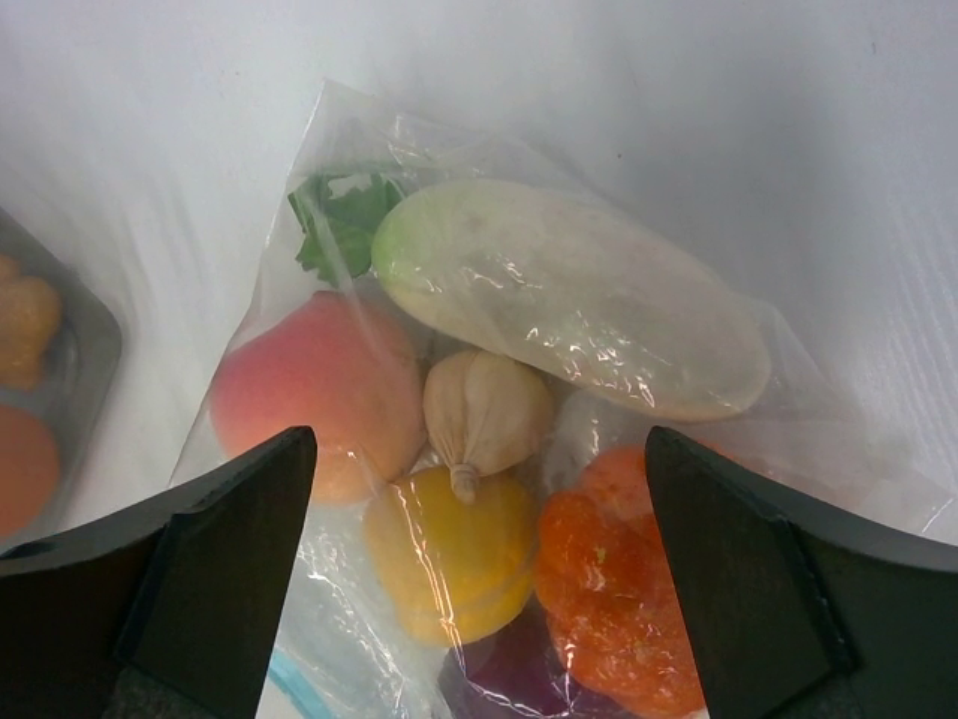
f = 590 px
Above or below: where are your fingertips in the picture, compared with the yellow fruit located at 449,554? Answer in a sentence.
The fingertips appear above the yellow fruit located at 449,554 in the picture.
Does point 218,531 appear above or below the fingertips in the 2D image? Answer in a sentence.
In the 2D image, point 218,531 is below the fingertips.
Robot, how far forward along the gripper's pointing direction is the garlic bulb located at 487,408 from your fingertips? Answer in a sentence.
The garlic bulb located at 487,408 lies ahead of the gripper tips, along the gripper axis, by 3.1 cm.
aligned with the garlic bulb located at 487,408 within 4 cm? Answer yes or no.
Yes
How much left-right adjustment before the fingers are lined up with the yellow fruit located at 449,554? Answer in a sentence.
Centering the tool tip on the yellow fruit located at 449,554 calls for a sideways translation of 0.9 cm left.
